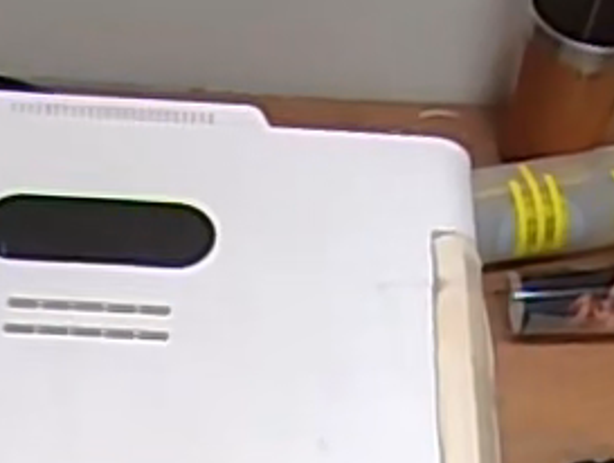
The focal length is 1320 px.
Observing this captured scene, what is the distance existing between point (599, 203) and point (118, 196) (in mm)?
354

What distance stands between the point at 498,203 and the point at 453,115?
13.9 cm

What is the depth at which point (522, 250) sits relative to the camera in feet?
2.923

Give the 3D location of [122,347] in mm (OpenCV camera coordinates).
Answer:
(-92, 58, 655)

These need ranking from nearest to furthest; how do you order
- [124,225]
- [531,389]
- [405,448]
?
[405,448]
[124,225]
[531,389]

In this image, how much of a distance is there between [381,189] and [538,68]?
0.787ft

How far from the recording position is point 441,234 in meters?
0.714

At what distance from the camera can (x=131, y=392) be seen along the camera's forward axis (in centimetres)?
64.0

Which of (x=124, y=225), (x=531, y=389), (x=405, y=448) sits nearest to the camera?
(x=405, y=448)

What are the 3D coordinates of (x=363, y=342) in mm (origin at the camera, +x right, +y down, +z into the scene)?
(28, 56, 666)

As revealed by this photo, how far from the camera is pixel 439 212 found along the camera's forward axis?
28.34 inches

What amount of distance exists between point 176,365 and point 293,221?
10.7cm

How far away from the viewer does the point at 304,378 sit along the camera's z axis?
2.143ft

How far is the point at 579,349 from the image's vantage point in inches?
34.04

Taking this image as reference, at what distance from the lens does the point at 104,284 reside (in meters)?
0.676

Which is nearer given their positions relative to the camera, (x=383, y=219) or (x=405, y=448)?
(x=405, y=448)

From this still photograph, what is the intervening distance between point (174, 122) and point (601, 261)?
33.6cm

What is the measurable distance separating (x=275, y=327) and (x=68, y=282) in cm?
11.0

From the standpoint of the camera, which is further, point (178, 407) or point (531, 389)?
point (531, 389)

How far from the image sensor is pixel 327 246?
0.699 metres

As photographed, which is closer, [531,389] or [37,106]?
[37,106]

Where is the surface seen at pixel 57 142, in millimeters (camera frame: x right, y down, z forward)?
(-137, -49, 721)

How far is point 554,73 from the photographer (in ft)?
2.956
